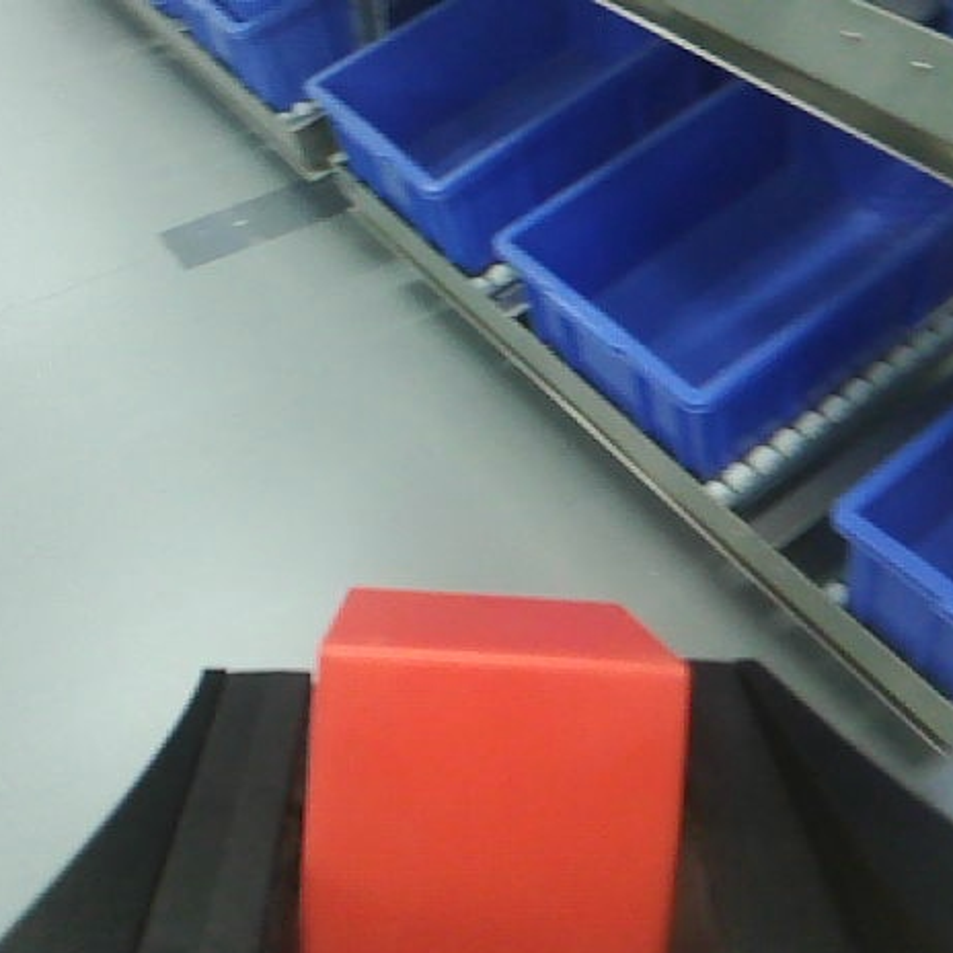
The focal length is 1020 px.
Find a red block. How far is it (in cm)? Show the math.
Location: (500, 740)
Edges: (308, 785), (681, 807)
Span in pixels = √((681 - 308)² + (807 - 785)²) = 374 px
True span ≈ 3.5 cm
Distance from the camera = focal length · true span / span in pixels = 1020 · 3.5 / 374 = 9.5 cm
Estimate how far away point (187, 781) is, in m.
0.093
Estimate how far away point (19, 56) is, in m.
1.892
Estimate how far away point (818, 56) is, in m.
0.691
